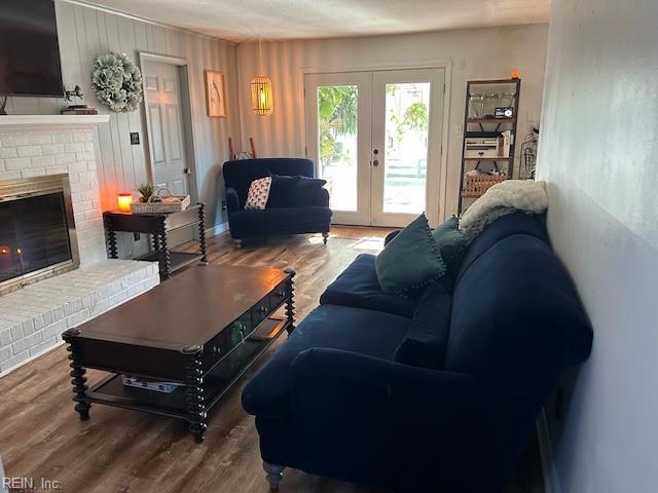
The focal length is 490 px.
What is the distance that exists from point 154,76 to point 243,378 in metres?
3.53

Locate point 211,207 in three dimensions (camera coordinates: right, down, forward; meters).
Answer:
(-1.42, -0.47, 5.94)

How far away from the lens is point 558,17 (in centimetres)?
288

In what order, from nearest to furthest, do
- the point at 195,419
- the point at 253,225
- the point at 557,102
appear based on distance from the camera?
the point at 195,419 → the point at 557,102 → the point at 253,225

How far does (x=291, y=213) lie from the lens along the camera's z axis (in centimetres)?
531

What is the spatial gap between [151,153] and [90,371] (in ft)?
8.64

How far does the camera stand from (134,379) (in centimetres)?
235

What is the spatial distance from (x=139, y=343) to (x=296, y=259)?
113 inches

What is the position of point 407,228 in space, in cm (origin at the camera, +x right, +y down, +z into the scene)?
(43, -10, 269)

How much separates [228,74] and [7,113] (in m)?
3.13

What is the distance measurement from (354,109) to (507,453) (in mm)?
5089

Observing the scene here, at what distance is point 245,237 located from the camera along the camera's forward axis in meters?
5.29

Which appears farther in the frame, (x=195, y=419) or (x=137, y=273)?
(x=137, y=273)

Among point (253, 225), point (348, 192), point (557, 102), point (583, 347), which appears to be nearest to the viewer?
point (583, 347)

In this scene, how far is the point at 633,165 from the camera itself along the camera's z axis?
3.21ft

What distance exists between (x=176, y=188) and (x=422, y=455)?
14.6 feet

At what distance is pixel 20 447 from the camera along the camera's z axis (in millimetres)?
2125

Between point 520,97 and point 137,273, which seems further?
point 520,97

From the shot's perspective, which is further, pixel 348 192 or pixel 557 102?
pixel 348 192

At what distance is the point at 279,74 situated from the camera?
241 inches

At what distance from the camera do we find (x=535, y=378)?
4.49ft

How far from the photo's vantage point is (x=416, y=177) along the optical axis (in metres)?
6.02

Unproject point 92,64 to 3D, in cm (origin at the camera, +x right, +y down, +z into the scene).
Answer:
(-196, -151, 405)
